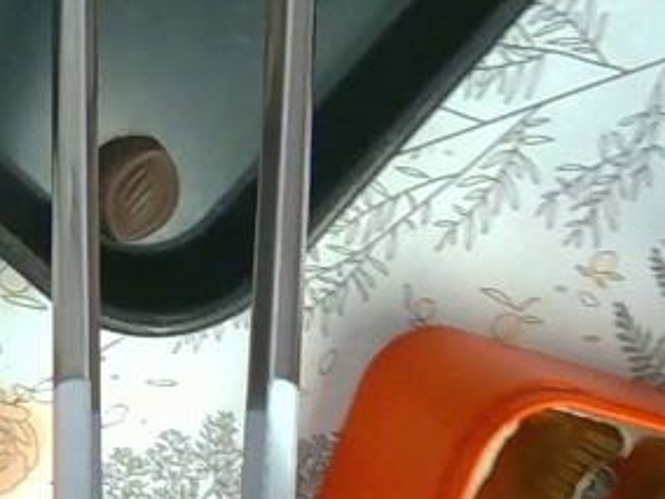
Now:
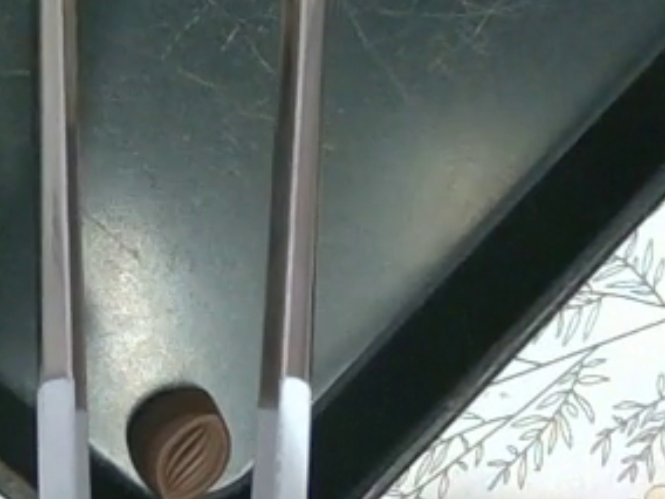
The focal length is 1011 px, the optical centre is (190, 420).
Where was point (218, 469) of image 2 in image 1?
[167, 210]
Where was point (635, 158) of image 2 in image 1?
out of view
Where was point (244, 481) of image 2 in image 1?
[196, 231]
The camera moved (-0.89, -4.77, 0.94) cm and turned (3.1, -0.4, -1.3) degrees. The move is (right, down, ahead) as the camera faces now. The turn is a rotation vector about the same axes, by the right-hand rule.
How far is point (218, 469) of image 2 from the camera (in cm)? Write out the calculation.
In image 1: (167, 210)
Lens distortion: small
Without the rotation = (167, 210) rotated by (-3.1, 0.4, 1.3) degrees = (178, 266)
Disparity in y = 266 - 469 = -203 px
Pixels from centre = 266 - 420 = -154 px
Depth = (focal length * move down - pixels from centre * move ahead) / disparity = (1011 * (-4.77) - (-154) * 0.94) / (-203) = (-4822.47 - (-144.76)) / (-203) = -4677.71 / (-203) = 23.0 cm
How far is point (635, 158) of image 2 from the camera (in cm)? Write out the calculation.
In image 1: out of view, so can't triangulate
Estimated depth ~ 22.8 cm
